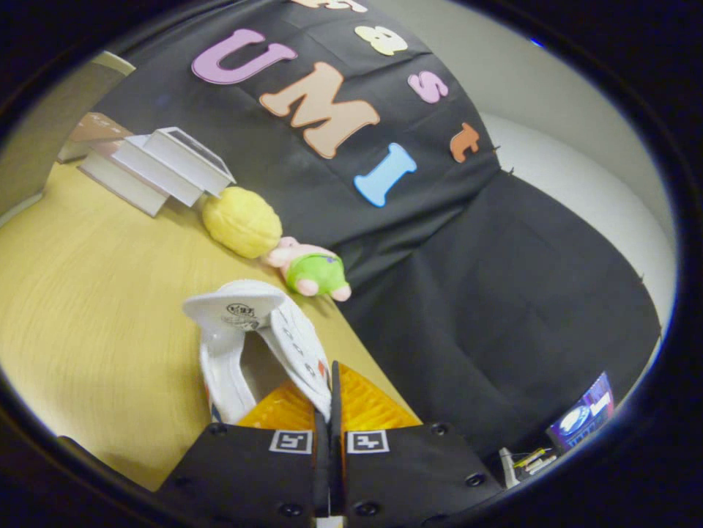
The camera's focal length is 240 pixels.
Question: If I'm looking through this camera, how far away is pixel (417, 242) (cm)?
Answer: about 111.7 cm

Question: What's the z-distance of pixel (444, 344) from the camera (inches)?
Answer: about 33.1 in

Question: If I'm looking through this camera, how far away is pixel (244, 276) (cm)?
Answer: about 34.9 cm

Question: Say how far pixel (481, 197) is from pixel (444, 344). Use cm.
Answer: about 92.8 cm

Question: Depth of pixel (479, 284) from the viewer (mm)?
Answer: about 921 mm

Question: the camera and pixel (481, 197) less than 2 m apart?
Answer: yes

